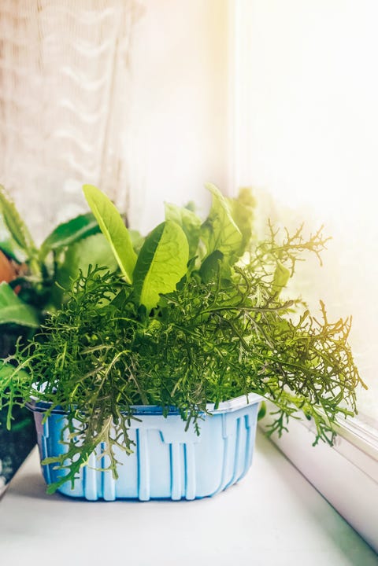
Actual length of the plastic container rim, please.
Estimated 0.17 m.
